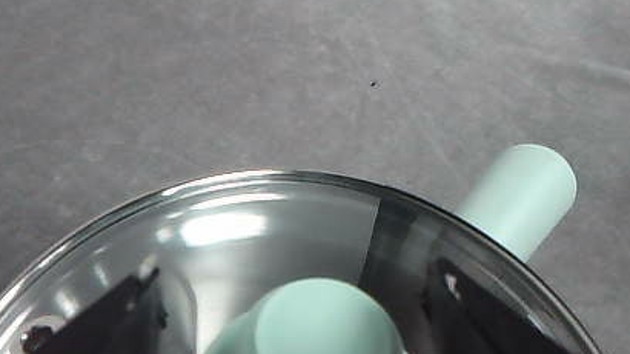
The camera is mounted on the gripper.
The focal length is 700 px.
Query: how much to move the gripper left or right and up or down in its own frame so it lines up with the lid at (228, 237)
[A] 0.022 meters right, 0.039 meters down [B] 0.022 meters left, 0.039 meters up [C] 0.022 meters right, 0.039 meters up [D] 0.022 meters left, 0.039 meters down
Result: [D] 0.022 meters left, 0.039 meters down
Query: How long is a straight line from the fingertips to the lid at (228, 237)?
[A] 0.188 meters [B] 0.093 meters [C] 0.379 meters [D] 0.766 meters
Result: [B] 0.093 meters
